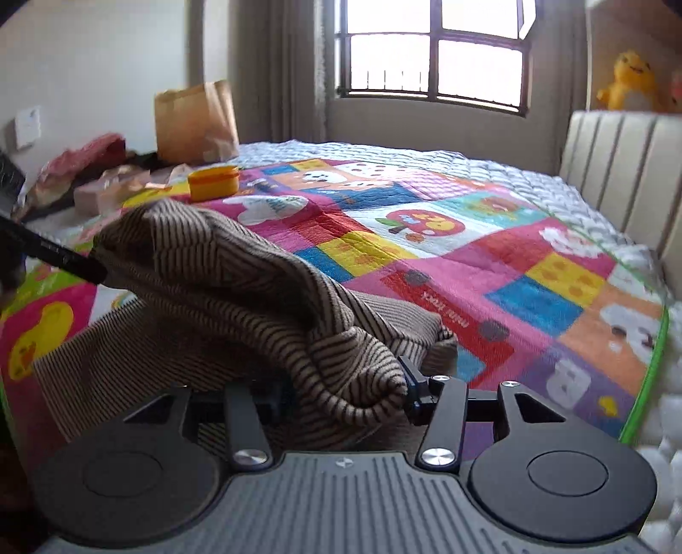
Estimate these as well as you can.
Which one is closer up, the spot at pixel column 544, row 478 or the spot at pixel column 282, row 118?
the spot at pixel column 544, row 478
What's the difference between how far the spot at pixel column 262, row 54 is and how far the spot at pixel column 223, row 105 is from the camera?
roughly 81.4 cm
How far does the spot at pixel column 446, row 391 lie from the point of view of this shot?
roughly 8.8 cm
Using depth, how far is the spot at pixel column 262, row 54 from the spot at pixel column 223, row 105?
roughly 135.9 cm
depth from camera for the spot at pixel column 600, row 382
roughly 21.5 cm
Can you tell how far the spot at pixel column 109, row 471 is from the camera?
roughly 4.4 cm
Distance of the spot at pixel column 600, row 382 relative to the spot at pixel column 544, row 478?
roughly 26.6 cm
